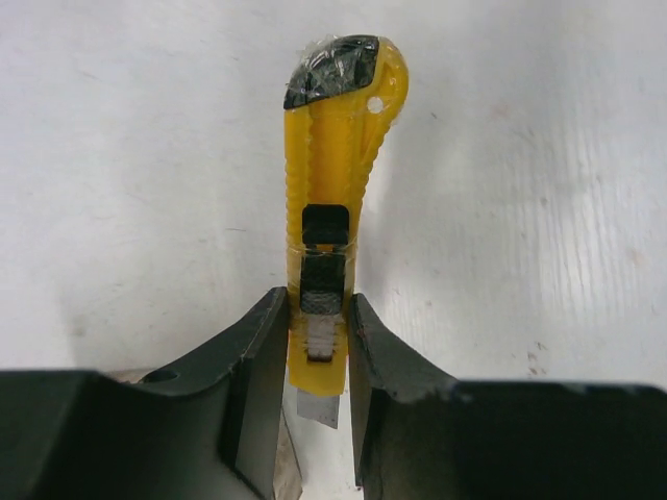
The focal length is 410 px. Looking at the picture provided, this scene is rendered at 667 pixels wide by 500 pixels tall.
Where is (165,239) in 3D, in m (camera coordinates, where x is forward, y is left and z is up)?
(0.276, 0.112, 0.011)

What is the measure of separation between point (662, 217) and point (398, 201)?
0.422 ft

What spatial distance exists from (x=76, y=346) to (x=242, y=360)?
0.973 feet

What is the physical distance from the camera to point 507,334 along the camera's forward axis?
22.7 centimetres

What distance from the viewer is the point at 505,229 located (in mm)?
218

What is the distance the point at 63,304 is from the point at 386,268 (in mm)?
250

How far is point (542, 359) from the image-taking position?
0.736 feet

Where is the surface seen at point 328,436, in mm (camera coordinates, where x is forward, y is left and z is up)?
(269, 2, -120)

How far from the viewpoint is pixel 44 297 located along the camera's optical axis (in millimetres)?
314

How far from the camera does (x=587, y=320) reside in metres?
0.21

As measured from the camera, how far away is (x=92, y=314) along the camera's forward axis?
305 millimetres

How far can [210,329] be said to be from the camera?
10.99 inches

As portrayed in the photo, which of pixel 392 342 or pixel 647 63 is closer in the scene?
pixel 392 342

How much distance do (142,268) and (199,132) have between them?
0.339ft

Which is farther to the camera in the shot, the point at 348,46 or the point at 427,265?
the point at 427,265

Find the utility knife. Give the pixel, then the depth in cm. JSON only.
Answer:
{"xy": [336, 156], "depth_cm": 11.2}

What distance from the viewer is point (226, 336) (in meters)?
0.10

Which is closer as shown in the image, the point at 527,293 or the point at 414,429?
the point at 414,429
